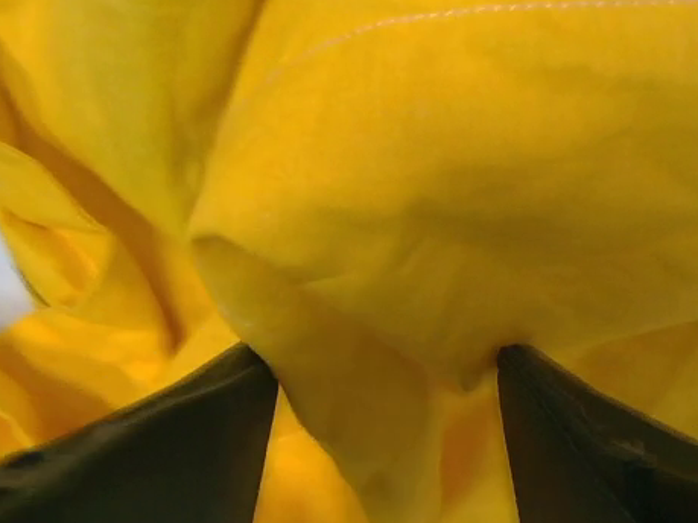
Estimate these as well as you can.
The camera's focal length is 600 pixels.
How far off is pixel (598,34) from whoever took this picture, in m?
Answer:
0.096 metres
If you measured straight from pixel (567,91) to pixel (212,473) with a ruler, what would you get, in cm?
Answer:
8.7 centimetres
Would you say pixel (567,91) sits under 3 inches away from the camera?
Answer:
no
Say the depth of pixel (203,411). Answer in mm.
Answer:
96 millimetres
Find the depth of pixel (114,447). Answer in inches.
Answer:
3.1 inches
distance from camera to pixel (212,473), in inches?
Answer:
3.8 inches
